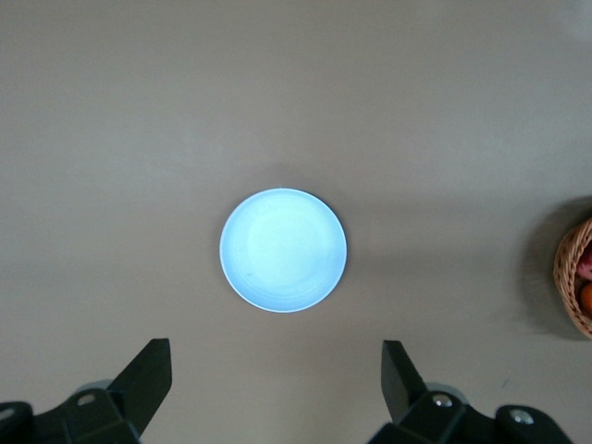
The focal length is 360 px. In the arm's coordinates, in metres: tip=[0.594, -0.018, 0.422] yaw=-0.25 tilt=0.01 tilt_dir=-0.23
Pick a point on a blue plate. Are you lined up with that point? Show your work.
Blue plate: at (283, 250)
Spot straight below the gripper: (290, 241)
Offset right in the image ≈ -0.012 m
Offset up in the image ≈ -0.014 m
Image right, in the arm's axes = (cos(yaw), sin(yaw)) = (cos(-0.25), sin(-0.25)) = (0.969, -0.247)
Image up, in the arm's axes = (-sin(yaw), cos(yaw)) = (0.247, 0.969)
Move = offset right × image right + offset up × image up = -0.012 × (0.969, -0.247) + (-0.014) × (0.247, 0.969) = (-0.015, -0.011) m
Goal = tip + move = (0.594, -0.018) + (-0.015, -0.011) = (0.579, -0.029) m
Length of the move = √((-0.015)² + (-0.011)²) = 0.019 m
Lined up (within 0.02 m)? 0.019 < 0.02, so yes
